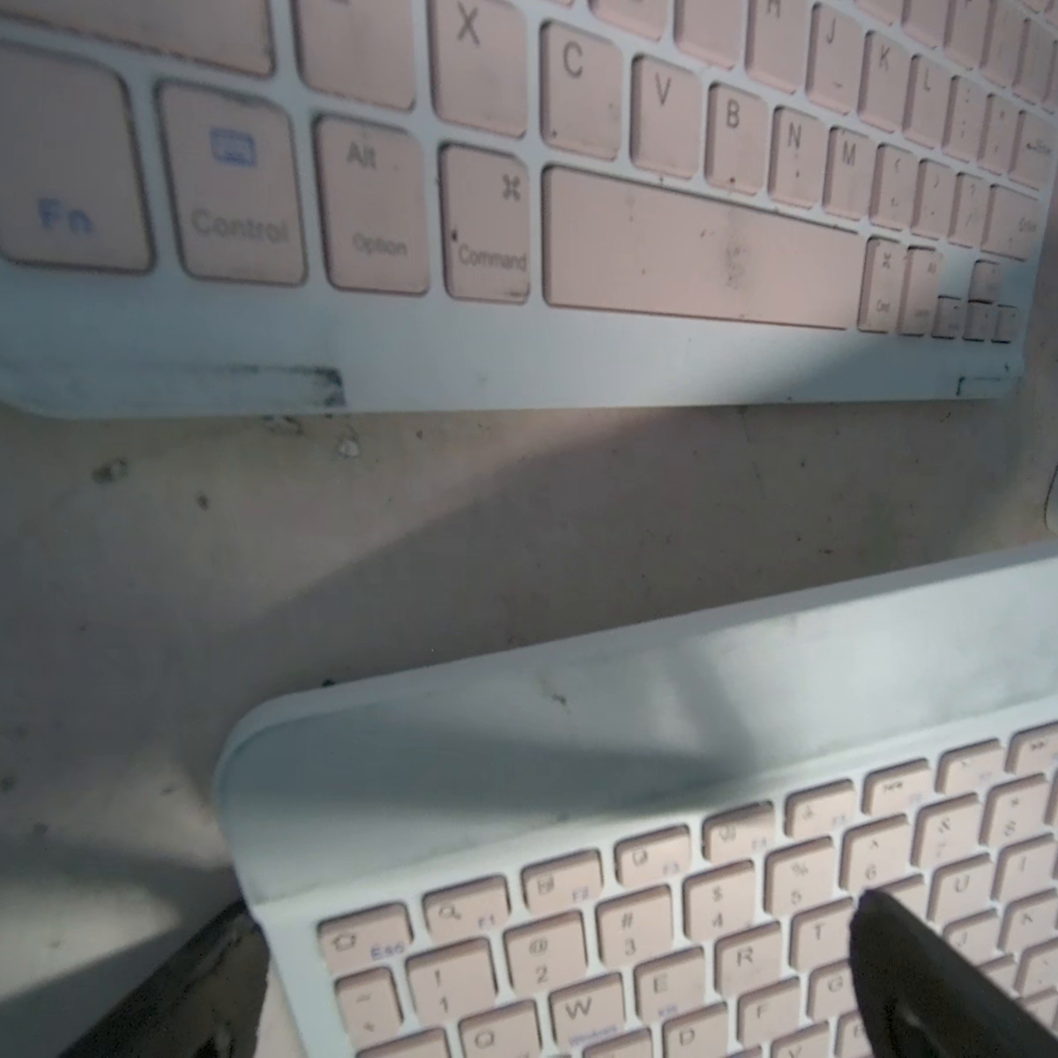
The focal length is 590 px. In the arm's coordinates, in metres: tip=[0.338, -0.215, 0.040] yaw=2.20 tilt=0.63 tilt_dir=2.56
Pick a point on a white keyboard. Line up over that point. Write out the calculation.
White keyboard: pixel (246, 204)
Spot straight below the gripper: (544, 879)
Error right in the picture: about -0.031 m
Error up in the picture: about 0.093 m
Picture right, in the arm's axes = (cos(yaw), sin(yaw)) = (cos(2.20), sin(2.20)) = (-0.589, 0.808)
Picture up, in the arm's axes = (-sin(yaw), cos(yaw)) = (-0.808, -0.589)
Move = error right * picture right + error up * picture up = -0.031 * (-0.589, 0.808) + 0.093 * (-0.808, -0.589) = (-0.057, -0.080) m
Goal = tip + move = (0.338, -0.215) + (-0.057, -0.080) = (0.281, -0.295) m
Distance to move = sqrt((-0.057)^2 + (-0.080)^2) = 0.098 m
Lined up to begin with (within 0.02 m)? 0.098 >= 0.02, so no
